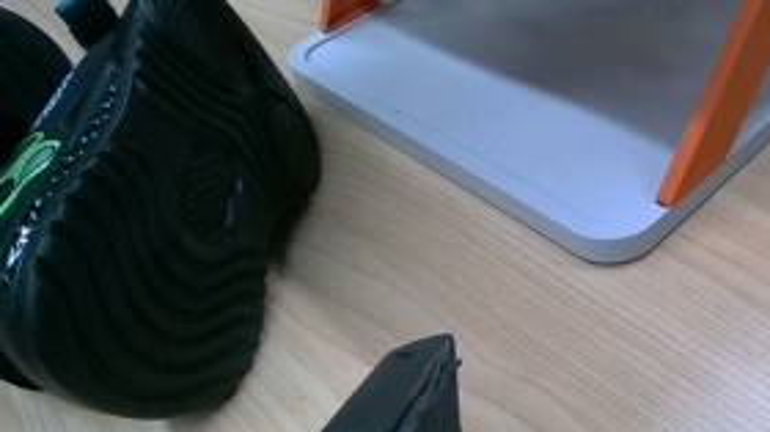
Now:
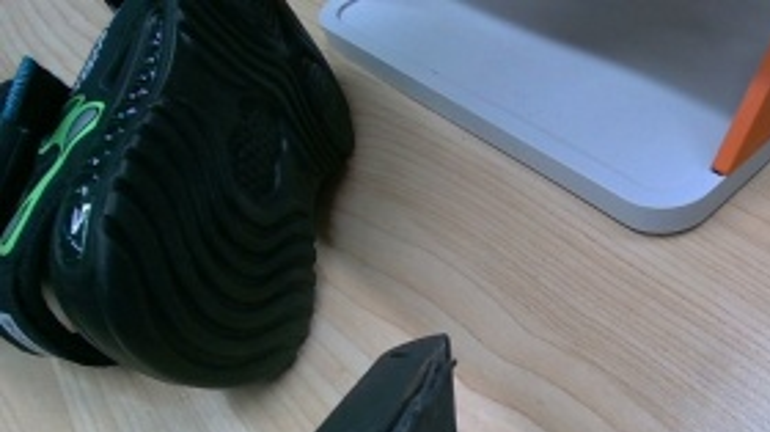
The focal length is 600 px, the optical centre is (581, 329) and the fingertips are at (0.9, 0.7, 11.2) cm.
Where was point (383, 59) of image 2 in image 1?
[349, 98]
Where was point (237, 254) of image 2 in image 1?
[177, 291]
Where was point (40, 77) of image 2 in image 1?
out of view
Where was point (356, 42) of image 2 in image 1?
[324, 83]
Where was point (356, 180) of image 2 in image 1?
[318, 214]
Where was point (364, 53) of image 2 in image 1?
[331, 94]
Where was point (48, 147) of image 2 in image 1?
[3, 180]
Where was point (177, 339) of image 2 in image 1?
[105, 373]
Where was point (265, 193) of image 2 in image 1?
[214, 232]
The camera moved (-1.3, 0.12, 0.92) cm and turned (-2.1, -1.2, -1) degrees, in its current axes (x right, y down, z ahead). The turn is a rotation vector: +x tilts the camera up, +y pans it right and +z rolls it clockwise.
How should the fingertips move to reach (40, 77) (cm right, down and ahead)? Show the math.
Match in image 1: out of view, so can't triangulate
Depth by eye ≈ 19.0 cm
Right of the camera ≈ -17.3 cm
Down from the camera ≈ -8.1 cm
From the fingertips = (right, down, depth) − fingertips = (-17.3, -8.1, 19.0) − (0.9, 0.7, 11.2) = (-18.2, -8.8, 7.8) cm
Between the fingers? no
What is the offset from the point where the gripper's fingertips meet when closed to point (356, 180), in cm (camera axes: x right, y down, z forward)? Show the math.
Match in image 1: (318, 214)
Lens distortion: small
Without the rotation = (318, 214) rotated by (2.1, 1.2, 1) degrees = (333, 188)
Disparity in x = 333 − 356 = -23 px
Pixels from centre = 333 − 581 = -248 px
Depth = (focal length × move right − pixels from centre × move ahead) ÷ disparity = (600 × (-1.3) − (-248) × 0.92) ÷ (-23) = (-780 − (-228.16)) ÷ (-23) = -551.84 ÷ (-23) = 24.0 cm
Right of the camera = (x − centre x) × depth ÷ focal length = (356 − 581) × 24.0 ÷ 600 = -9.0 cm
Down from the camera = (y − centre y) × depth ÷ focal length = (180 − 329) × 24.0 ÷ 600 = -6.0 cm
From the fingertips = (right, down, depth) − fingertips = (-9.0, -6.0, 24.0) − (0.9, 0.7, 11.2) = (-9.9, -6.7, 12.8) cm
Between the fingers? no
